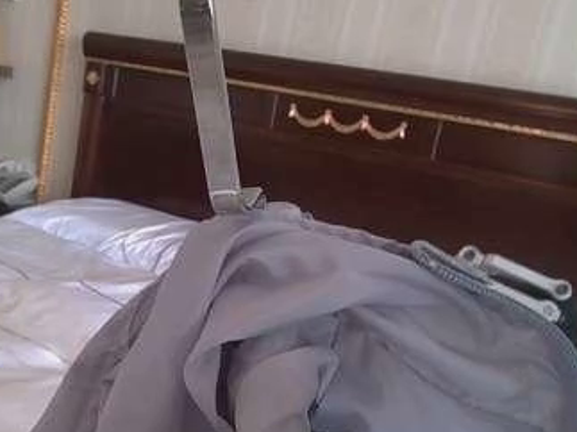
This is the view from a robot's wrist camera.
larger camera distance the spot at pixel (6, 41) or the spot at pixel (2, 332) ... the spot at pixel (6, 41)
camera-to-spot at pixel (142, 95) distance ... 2.3m
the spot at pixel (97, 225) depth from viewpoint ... 1.9m
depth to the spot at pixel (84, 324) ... 1.1m
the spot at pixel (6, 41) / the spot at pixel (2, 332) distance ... 1.9m
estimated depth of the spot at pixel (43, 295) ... 1.2m
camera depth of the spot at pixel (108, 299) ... 1.2m
